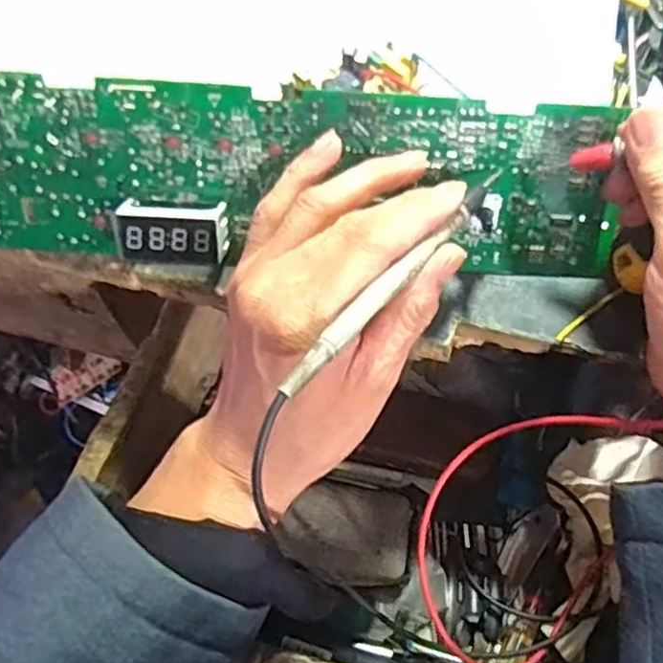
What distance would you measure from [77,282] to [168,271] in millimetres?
127

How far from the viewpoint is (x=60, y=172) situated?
32.2 centimetres

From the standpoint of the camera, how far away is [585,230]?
31.1 cm

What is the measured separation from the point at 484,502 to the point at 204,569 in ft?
0.74

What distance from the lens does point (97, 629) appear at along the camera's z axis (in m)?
0.28

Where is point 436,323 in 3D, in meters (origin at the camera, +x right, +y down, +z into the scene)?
(0.051, -0.004, 0.319)

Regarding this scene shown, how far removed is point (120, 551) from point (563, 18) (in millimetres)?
370

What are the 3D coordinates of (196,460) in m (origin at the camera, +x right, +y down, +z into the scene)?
(-0.056, 0.054, 0.304)

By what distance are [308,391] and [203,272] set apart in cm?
10.4

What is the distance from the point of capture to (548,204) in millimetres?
306

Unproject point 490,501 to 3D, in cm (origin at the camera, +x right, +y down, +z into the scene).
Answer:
(10.8, 11.3, 45.0)

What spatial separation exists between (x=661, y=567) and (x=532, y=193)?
0.17 m

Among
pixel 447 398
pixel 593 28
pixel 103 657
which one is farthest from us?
pixel 447 398

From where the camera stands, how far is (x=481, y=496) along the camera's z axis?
1.479ft

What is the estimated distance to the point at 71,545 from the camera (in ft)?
0.98

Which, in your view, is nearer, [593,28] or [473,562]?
[593,28]

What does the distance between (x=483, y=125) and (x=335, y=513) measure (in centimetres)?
24.9

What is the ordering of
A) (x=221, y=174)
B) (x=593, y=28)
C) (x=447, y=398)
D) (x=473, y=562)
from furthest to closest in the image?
(x=447, y=398)
(x=473, y=562)
(x=593, y=28)
(x=221, y=174)

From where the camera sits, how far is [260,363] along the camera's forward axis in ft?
0.86

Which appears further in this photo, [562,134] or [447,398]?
[447,398]

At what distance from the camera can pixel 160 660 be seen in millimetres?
288

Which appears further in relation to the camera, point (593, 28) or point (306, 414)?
point (593, 28)

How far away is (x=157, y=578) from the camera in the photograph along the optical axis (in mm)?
284
